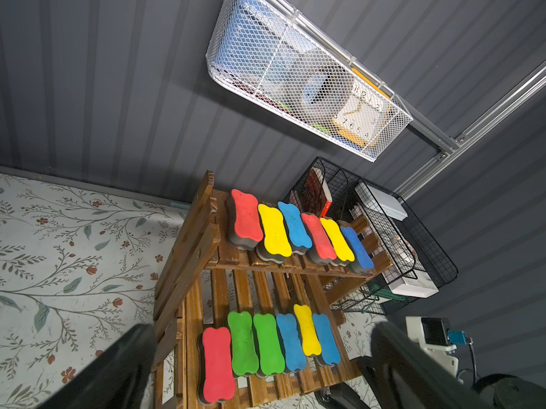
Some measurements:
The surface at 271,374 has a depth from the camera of 11.4 inches.
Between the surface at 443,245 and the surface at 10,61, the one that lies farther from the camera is the surface at 443,245.
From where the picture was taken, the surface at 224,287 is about 13.5 inches away.
